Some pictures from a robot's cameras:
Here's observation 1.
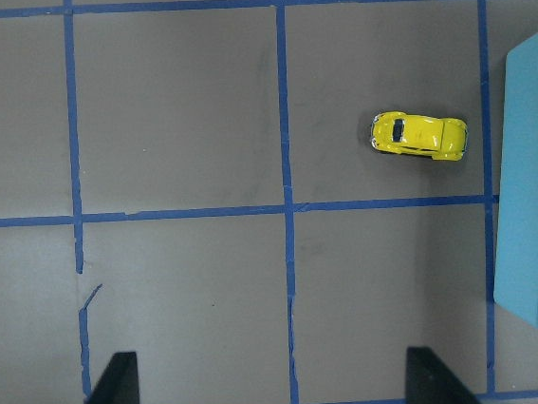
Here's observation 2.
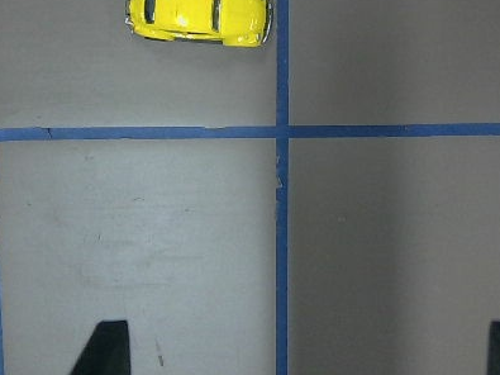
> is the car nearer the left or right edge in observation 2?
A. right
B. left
B.
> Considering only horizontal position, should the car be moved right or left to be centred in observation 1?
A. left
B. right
A.
